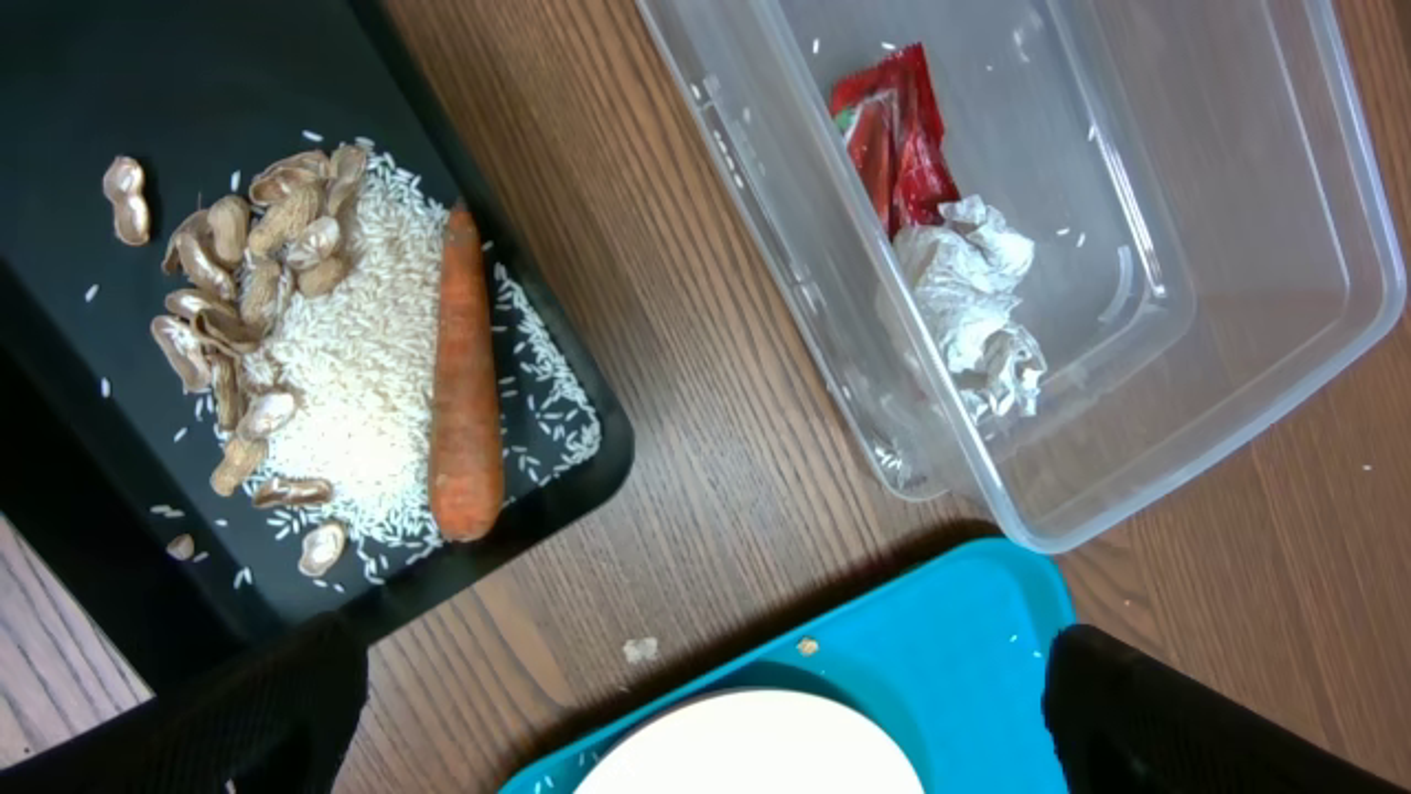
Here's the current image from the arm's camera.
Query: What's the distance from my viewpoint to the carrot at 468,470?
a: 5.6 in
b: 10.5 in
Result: b
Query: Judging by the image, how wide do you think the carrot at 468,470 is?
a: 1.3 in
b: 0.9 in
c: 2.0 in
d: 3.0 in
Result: b
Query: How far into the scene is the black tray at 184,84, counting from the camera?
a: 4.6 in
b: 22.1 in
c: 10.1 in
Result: c
